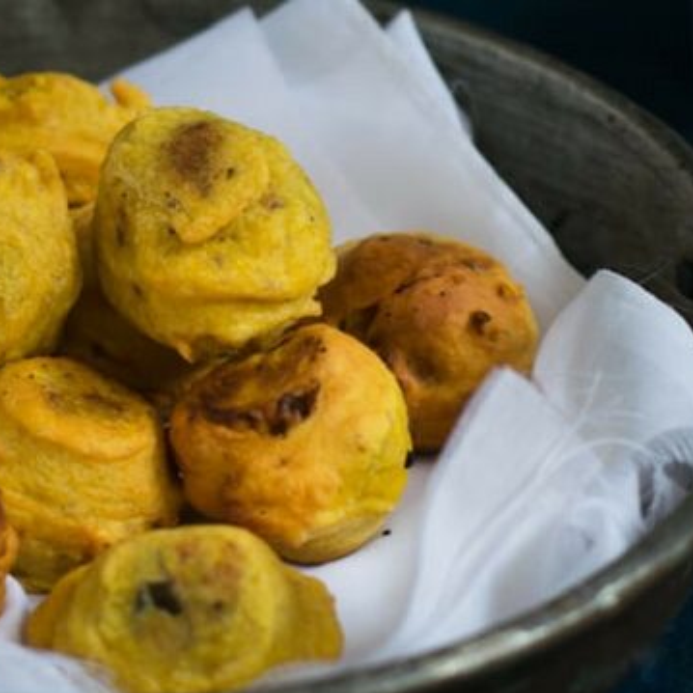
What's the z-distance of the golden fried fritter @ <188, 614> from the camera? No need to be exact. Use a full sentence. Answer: The golden fried fritter @ <188, 614> is at a depth of 52 cm.
